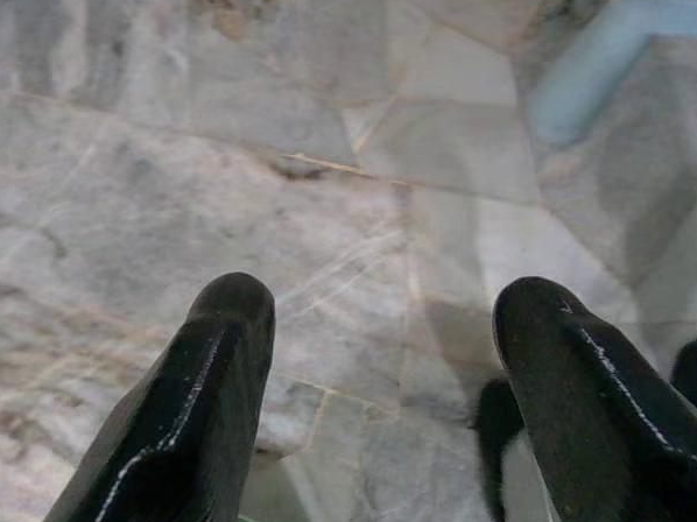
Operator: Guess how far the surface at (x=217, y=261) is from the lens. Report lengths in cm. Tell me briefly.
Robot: The z-distance from the camera to the surface at (x=217, y=261) is 70.6 centimetres.
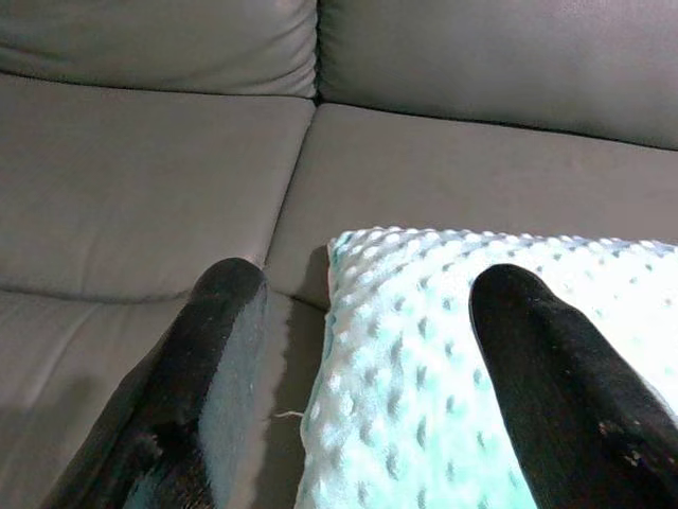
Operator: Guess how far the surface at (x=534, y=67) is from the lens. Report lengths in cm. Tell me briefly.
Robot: The z-distance from the camera to the surface at (x=534, y=67) is 45.8 centimetres.
